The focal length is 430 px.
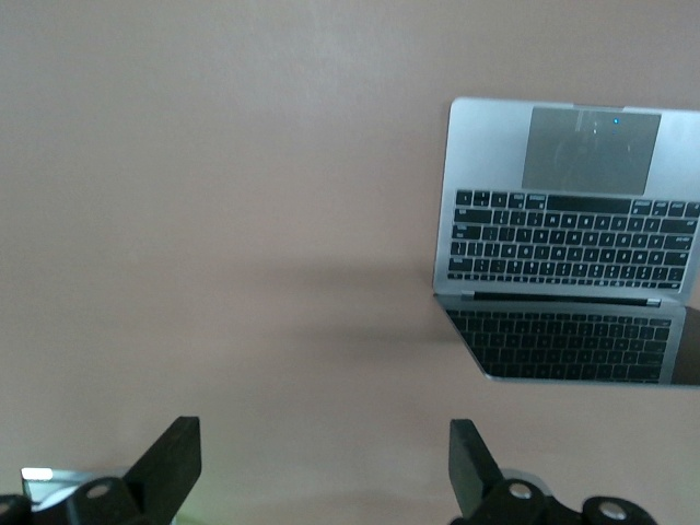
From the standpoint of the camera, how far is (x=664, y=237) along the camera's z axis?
0.47m

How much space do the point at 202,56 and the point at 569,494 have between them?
691 mm

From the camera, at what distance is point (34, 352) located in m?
0.50

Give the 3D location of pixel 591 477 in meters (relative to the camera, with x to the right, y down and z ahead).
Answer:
(0.314, 0.278, 0.555)

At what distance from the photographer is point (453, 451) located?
0.14 meters

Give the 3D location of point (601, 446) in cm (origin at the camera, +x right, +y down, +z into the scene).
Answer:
(32.0, 23.2, 54.3)

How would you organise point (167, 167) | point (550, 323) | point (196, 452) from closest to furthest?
1. point (196, 452)
2. point (550, 323)
3. point (167, 167)

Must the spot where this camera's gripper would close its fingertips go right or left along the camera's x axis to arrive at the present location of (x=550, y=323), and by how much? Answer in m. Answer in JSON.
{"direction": "right", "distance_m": 0.204}

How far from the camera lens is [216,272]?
47.7 cm

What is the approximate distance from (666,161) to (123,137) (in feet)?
1.88

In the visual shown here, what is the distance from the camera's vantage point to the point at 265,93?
16.81 inches

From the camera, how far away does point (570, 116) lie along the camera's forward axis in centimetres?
43.3

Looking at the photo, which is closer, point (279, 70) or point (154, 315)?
point (279, 70)

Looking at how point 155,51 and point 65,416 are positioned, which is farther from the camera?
point 65,416

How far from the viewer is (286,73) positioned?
16.62 inches

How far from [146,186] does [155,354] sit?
19.9 centimetres

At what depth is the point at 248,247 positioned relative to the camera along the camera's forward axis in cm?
47.0

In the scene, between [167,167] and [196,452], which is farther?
[167,167]

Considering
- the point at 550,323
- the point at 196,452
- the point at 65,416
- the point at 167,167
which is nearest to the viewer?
the point at 196,452

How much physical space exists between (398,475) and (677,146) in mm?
501

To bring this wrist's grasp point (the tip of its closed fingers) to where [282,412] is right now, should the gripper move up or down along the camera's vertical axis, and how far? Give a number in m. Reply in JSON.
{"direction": "down", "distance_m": 0.119}

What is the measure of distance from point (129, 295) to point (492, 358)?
399mm

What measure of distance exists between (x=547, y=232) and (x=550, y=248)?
0.064 ft

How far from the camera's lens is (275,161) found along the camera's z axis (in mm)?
445

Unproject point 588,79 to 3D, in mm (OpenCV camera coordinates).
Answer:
(240, -191, 427)

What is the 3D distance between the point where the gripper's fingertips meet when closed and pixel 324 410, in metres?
0.38

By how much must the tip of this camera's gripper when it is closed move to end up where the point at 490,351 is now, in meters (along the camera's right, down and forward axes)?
(0.119, 0.005, 0.171)
